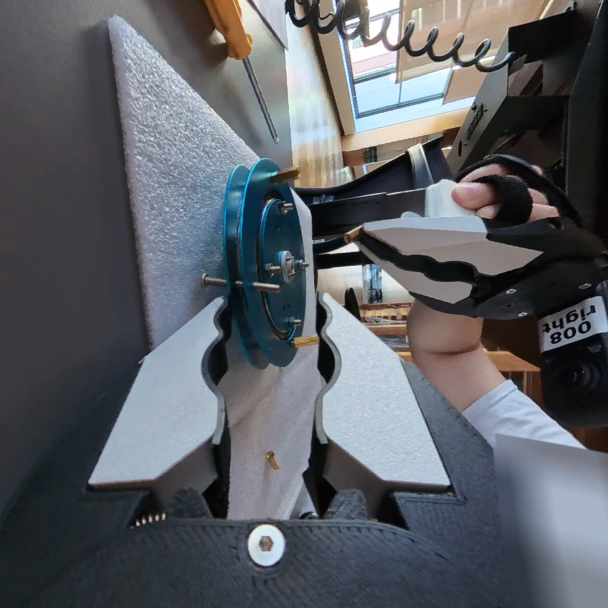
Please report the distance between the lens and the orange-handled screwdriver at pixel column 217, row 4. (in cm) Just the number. 17.9
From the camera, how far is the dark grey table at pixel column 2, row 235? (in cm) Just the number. 7.0
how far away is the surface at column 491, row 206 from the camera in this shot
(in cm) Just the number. 20.1
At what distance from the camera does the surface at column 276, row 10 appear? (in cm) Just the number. 31.0
